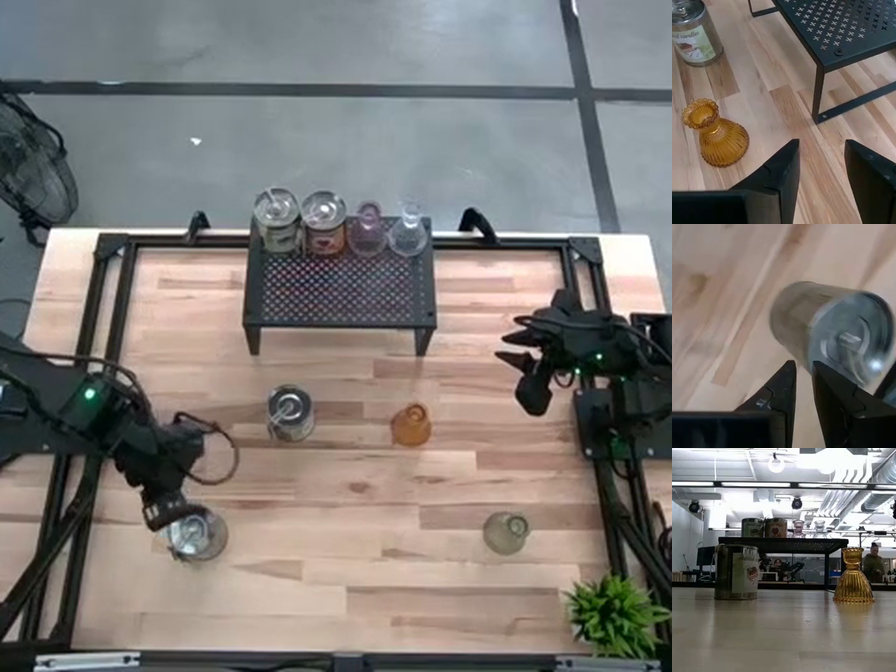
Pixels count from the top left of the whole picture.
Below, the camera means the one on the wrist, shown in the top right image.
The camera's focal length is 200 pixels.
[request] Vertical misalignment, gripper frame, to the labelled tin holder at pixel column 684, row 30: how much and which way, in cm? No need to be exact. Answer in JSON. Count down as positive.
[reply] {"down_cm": -7}
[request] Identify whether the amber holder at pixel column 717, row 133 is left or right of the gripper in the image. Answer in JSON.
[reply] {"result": "left"}
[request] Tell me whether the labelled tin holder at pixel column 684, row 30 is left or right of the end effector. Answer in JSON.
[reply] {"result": "left"}
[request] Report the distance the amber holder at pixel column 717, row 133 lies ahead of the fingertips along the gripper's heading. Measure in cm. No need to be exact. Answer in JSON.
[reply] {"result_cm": 12}
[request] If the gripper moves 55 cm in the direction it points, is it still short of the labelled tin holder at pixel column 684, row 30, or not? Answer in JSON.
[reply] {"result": false}
